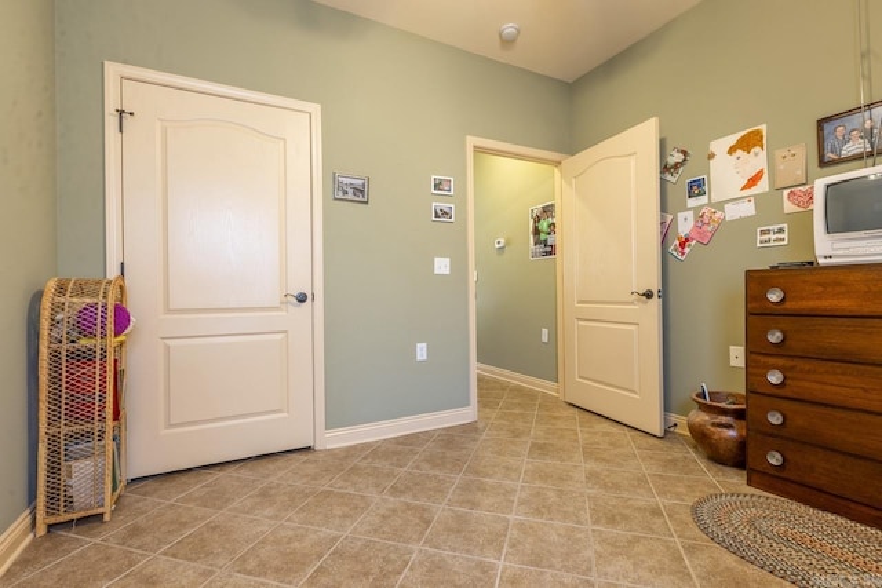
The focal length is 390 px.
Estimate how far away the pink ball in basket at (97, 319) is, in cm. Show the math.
Edge pixels: (74, 319), (132, 320)
Real size ≈ 23.4 cm
Size in pixels = √((132 − 74)² + (320 − 319)²) = 58 px
Distance from the camera = focal length × real size / size in pixels = 390 × 23.4 / 58 = 157.3 cm
